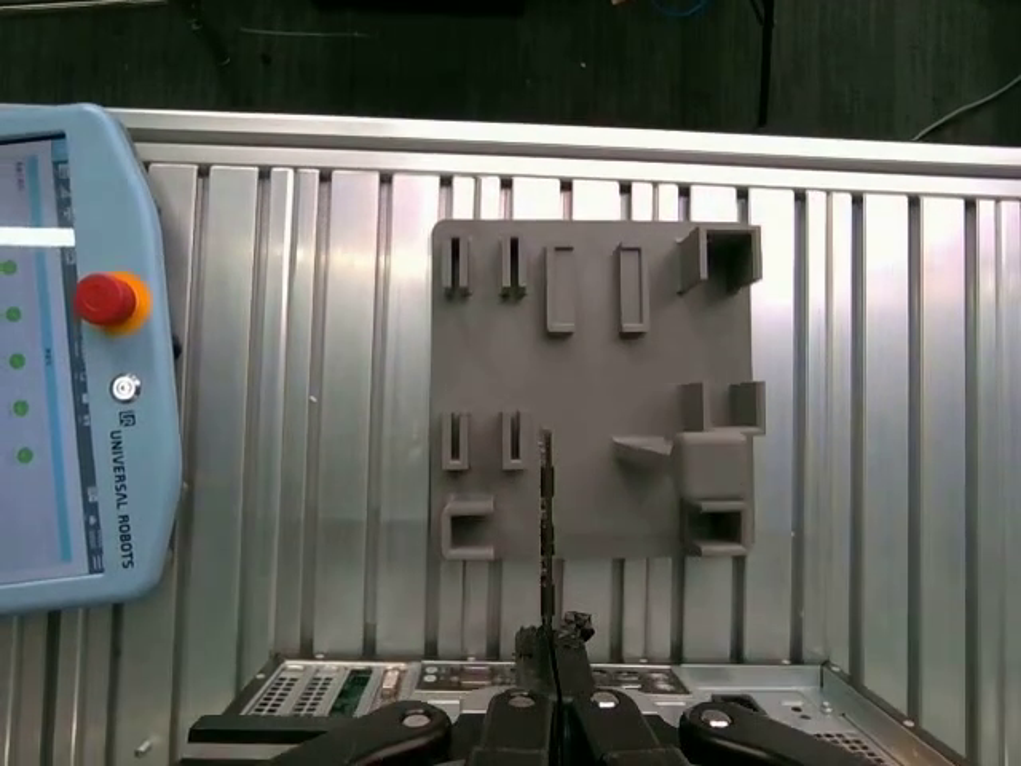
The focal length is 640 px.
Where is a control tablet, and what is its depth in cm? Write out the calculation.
Location: (137, 477)
Edges: (90, 106), (90, 604)
Apparent span = 604 - 106 = 498 px
True span ≈ 29.0 cm
Distance = focal length · true span / apparent span = 640 · 29.0 / 498 = 37.3 cm
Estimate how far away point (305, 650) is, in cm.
39.9
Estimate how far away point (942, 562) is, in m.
0.417
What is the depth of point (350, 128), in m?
0.412
